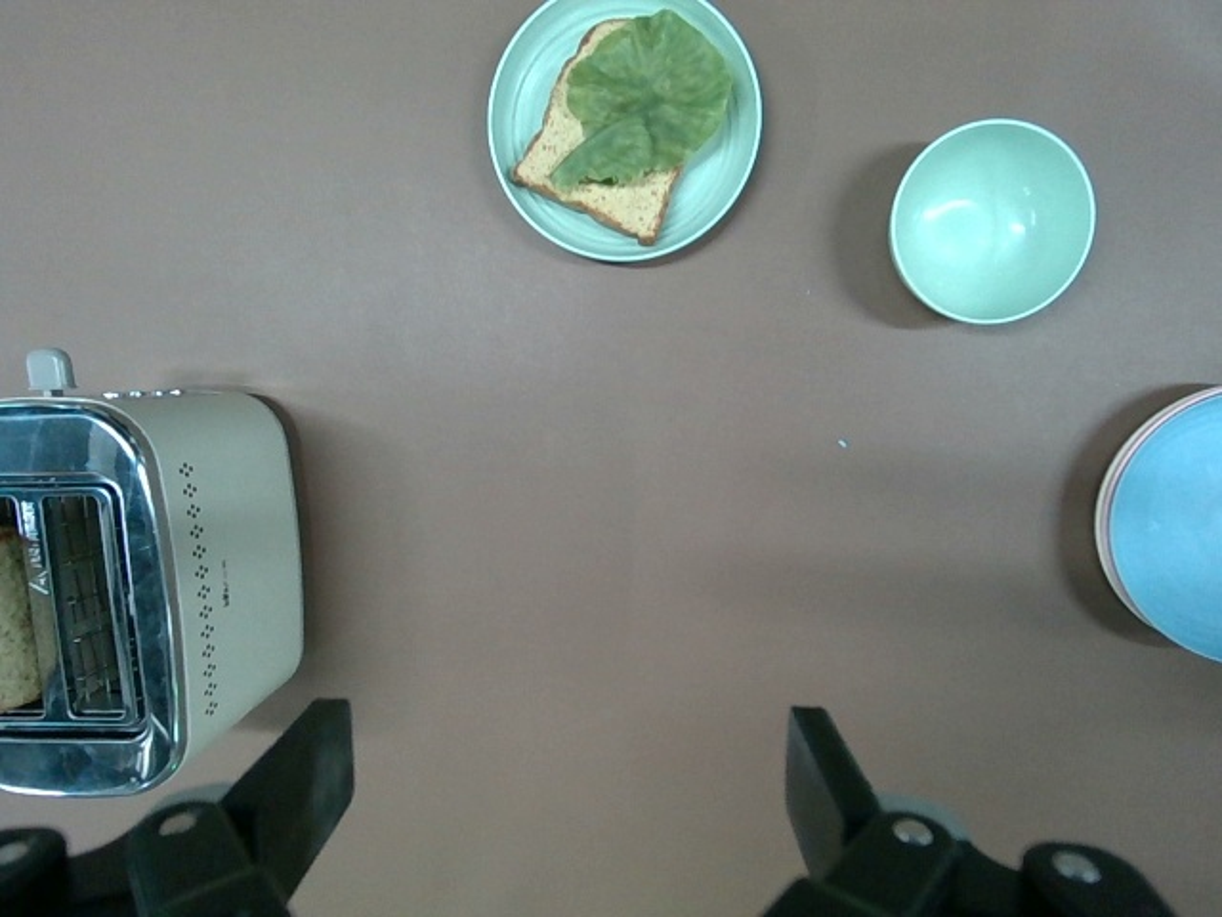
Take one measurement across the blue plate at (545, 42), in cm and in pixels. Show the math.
Real size ≈ 19.9 cm
Edges: (489, 130), (760, 130)
Size in the image = 760 - 489 = 271 px
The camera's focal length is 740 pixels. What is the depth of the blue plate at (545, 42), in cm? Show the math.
Depth = focal length × real size / size in the image = 740 × 19.9 / 271 = 54.3 cm
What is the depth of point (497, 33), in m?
0.55
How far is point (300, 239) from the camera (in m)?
0.58
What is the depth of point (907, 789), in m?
0.60
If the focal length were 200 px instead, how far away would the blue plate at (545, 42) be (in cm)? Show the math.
Depth = focal length × real size / size in the image = 200 × 19.9 / 271 = 14.7 cm
